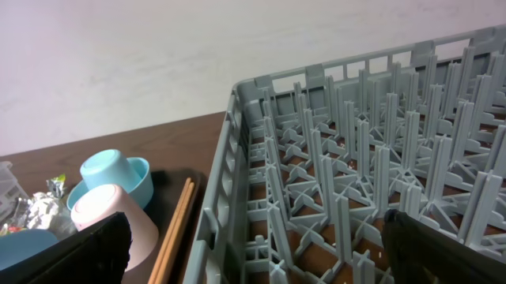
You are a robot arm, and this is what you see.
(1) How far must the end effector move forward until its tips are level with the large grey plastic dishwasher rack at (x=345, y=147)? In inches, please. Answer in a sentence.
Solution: The fingertips would draw level with the large grey plastic dishwasher rack at (x=345, y=147) after a forward move of 10.6 in.
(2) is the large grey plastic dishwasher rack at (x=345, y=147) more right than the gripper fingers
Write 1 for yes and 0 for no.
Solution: 1
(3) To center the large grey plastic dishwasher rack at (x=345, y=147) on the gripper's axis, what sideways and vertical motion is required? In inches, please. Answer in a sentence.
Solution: To line the gripper up with the large grey plastic dishwasher rack at (x=345, y=147) in its own frame, it should move 5.4 in right and 3.7 in down.
